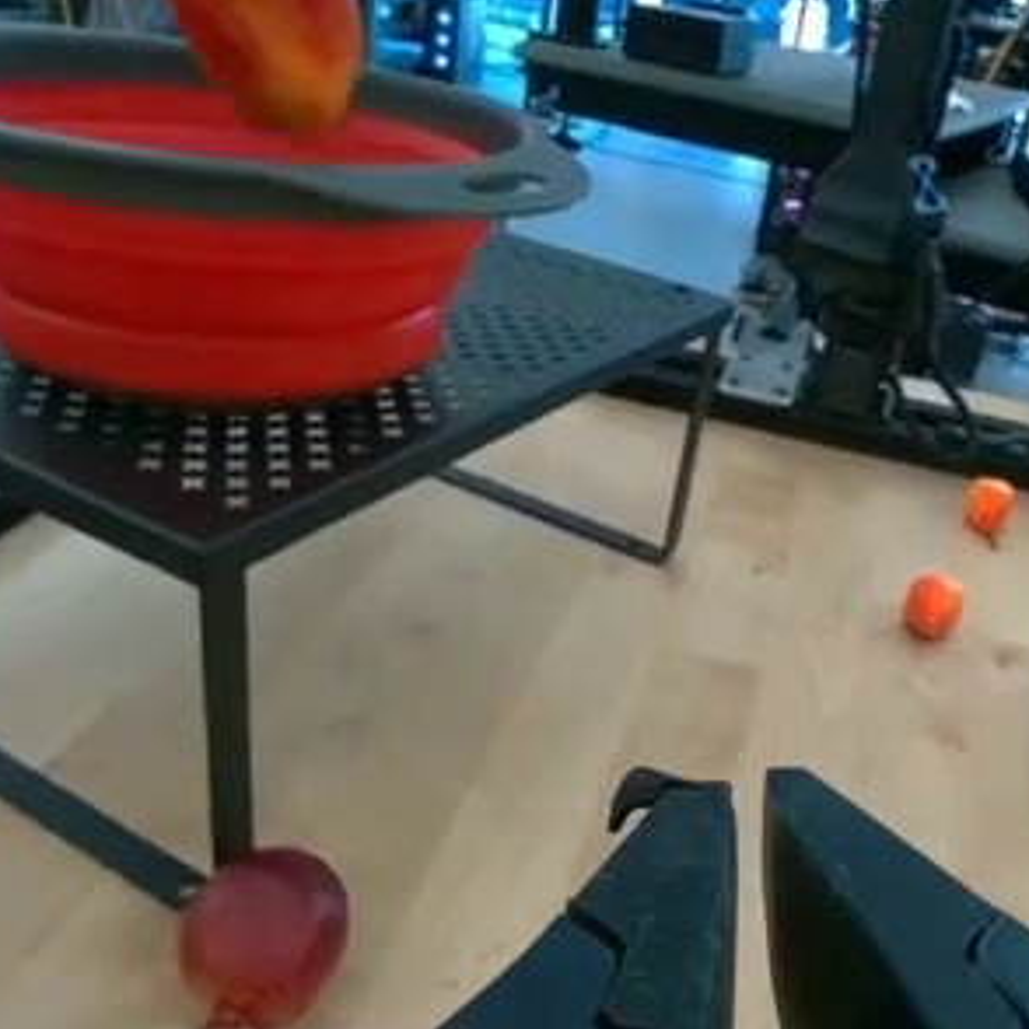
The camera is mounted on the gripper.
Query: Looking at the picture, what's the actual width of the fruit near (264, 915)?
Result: I'd put it at 1.8 in.
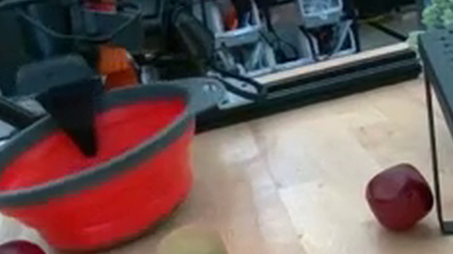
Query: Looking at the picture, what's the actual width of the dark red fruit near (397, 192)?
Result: I'd put it at 1.7 in.
